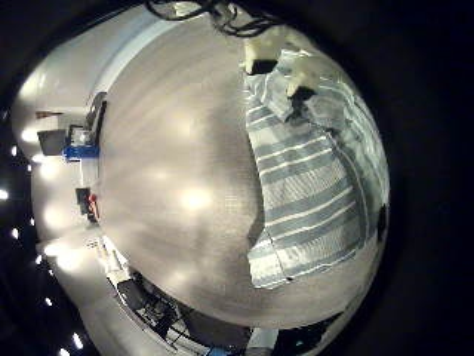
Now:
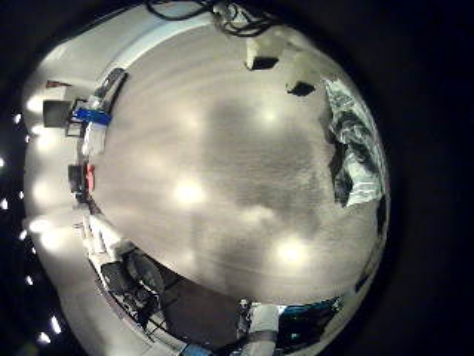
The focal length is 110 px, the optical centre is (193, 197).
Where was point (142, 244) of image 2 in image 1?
[144, 271]
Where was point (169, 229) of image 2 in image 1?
[161, 263]
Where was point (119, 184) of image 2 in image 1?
[116, 217]
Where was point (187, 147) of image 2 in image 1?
[159, 188]
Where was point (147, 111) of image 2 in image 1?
[123, 146]
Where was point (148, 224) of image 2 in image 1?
[145, 256]
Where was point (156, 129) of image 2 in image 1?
[132, 167]
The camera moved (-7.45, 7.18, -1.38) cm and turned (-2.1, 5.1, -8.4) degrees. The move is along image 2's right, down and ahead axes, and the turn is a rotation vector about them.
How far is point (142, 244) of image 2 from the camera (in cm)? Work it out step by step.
Same point in image 1: (144, 271)
Lens distortion: too large to triangulate
Estimated depth: about 35.5 cm
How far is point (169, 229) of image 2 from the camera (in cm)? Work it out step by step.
Same point in image 1: (161, 263)
Lens distortion: too large to triangulate
Estimated depth: about 28.1 cm
